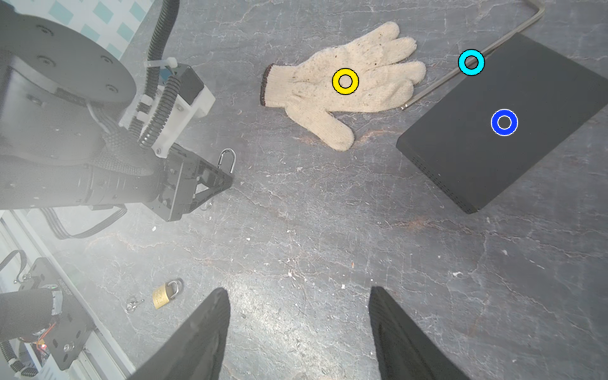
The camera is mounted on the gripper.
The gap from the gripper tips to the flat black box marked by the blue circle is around 10 inches.
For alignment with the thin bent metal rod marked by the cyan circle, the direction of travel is right.
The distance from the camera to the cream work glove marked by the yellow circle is 12 inches.
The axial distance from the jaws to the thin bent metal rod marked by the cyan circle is 9 inches.
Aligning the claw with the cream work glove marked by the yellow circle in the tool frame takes 3 inches to the right and 3 inches up.
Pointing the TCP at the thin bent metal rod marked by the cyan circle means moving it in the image up.
